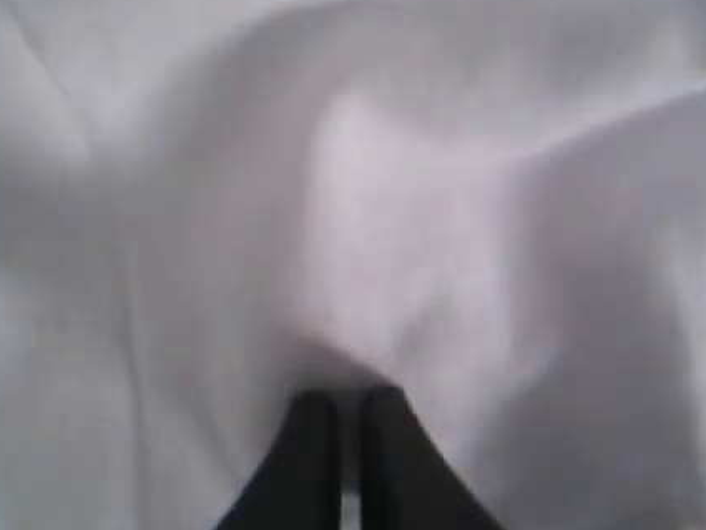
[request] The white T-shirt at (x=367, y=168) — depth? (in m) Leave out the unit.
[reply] 0.120
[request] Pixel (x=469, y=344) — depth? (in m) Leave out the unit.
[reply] 0.128
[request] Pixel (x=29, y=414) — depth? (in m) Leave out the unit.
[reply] 0.133
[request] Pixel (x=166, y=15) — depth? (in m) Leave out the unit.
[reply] 0.119
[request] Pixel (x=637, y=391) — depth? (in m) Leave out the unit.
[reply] 0.129
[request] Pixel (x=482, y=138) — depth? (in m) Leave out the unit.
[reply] 0.120
